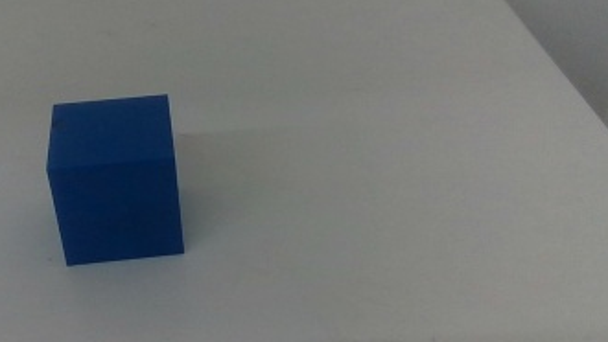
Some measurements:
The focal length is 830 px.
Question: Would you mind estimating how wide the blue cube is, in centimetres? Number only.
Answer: 5.0

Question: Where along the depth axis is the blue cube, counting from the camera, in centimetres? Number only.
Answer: 32.9

